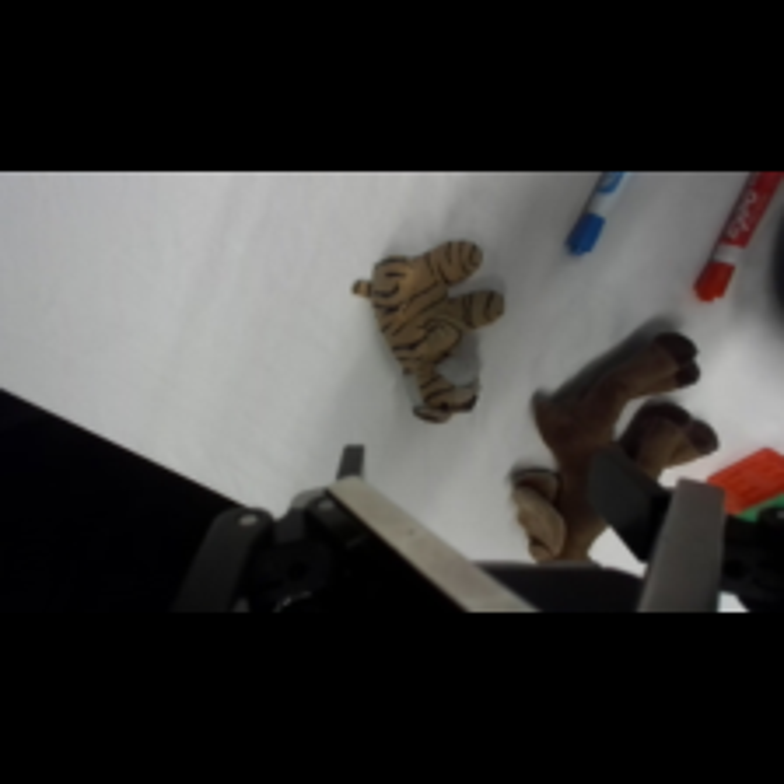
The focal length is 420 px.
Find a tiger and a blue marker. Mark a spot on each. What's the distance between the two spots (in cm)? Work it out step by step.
Tiger: at (418, 316), depth ≈ 31.8 cm
Blue marker: at (589, 229), depth ≈ 31.6 cm
Difference in the image plane ≈ 14.3 cm
Depth difference = 31.8 - 31.6 = 0.2 cm
Straight-line distance = √(difference in the image plane² + depth difference²) = √(14.3² + 0.2²) = 14.3 cm
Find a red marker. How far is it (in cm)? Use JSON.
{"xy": [715, 281], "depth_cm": 31.6}
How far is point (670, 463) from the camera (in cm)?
35.2
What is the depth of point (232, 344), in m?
0.387
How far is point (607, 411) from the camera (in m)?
0.321
